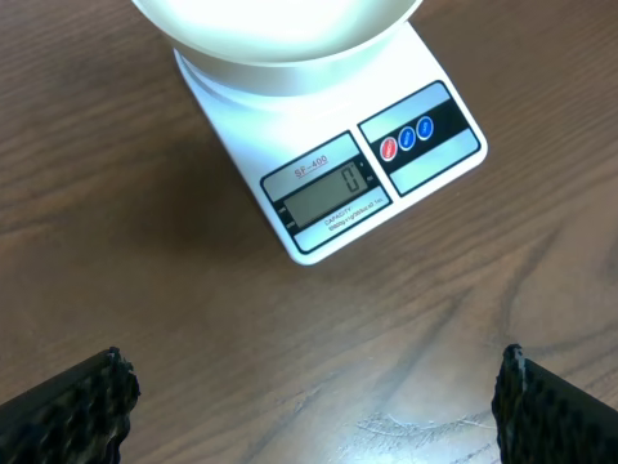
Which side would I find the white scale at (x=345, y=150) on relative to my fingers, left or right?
right

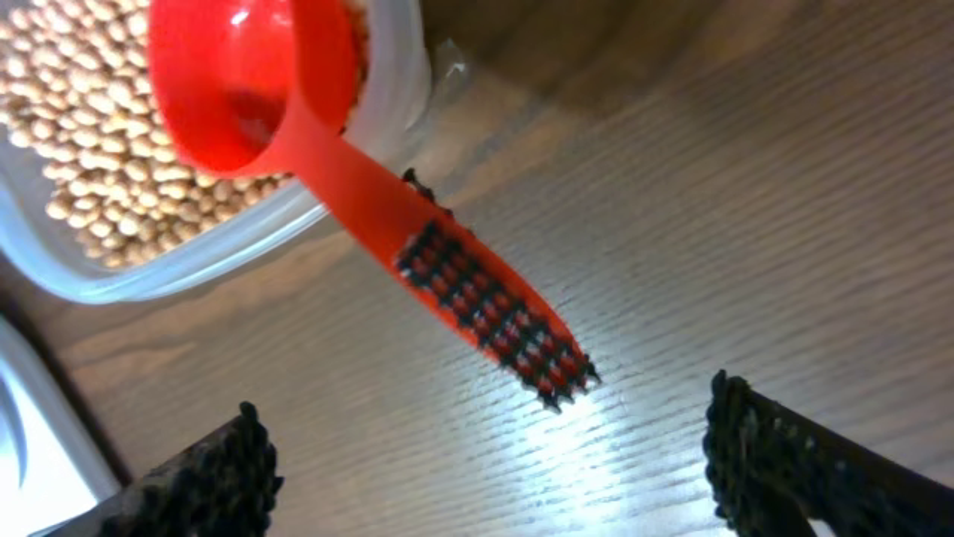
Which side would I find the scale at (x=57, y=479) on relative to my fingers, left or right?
left

